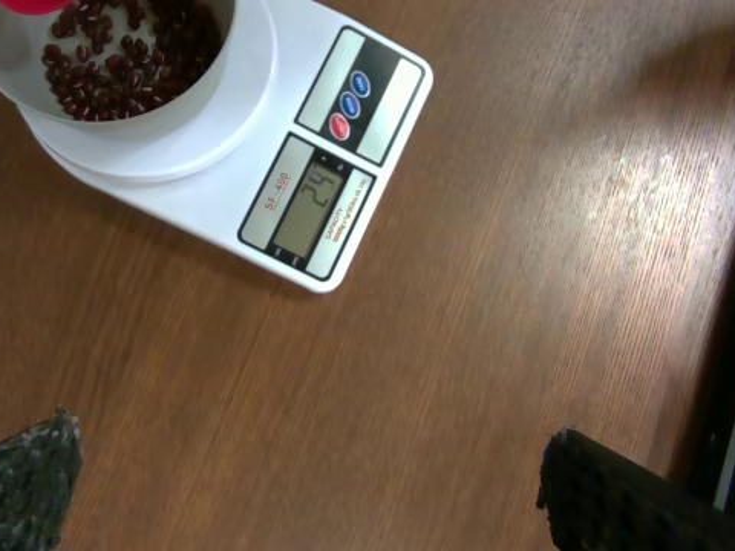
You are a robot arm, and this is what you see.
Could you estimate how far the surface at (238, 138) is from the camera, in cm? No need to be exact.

26

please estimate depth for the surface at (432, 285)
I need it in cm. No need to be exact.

30

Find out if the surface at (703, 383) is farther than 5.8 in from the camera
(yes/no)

yes

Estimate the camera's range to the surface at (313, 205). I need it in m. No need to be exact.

0.27

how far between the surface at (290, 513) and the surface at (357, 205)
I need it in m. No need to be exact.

0.17

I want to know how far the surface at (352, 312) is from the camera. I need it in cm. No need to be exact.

29

